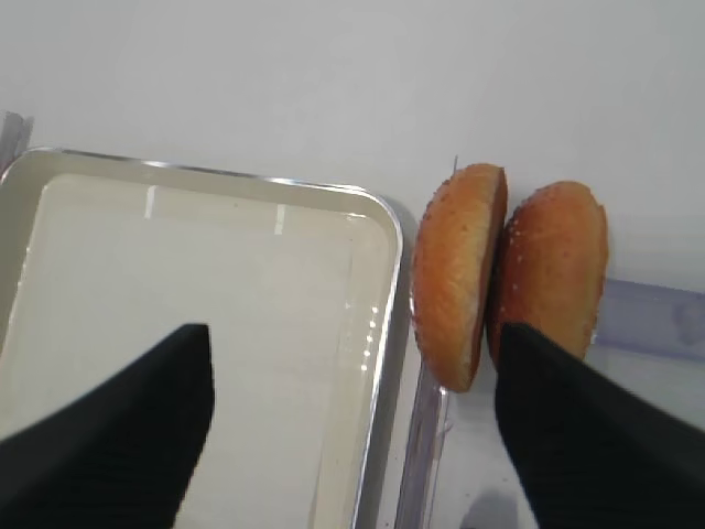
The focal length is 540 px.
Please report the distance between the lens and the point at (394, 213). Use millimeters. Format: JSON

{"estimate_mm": 310}

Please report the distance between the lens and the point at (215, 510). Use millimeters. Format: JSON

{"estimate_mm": 299}

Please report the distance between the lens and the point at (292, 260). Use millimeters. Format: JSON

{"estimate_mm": 313}

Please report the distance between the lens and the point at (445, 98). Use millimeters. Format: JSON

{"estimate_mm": 314}

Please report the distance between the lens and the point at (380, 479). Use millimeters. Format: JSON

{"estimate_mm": 283}

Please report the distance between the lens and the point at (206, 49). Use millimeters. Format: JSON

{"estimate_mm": 350}

